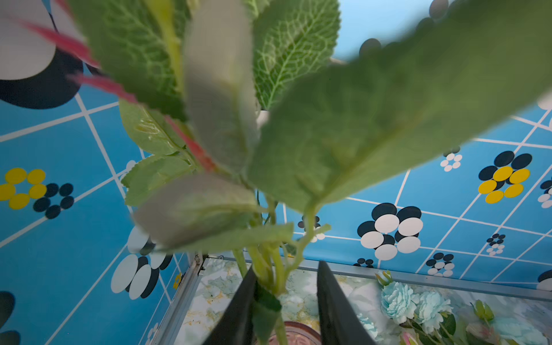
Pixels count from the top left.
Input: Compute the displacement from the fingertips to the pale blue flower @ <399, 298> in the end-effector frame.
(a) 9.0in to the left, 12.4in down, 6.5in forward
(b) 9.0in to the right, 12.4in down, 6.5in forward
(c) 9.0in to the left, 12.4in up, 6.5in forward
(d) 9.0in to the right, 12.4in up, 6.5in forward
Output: (b) 9.0in to the right, 12.4in down, 6.5in forward
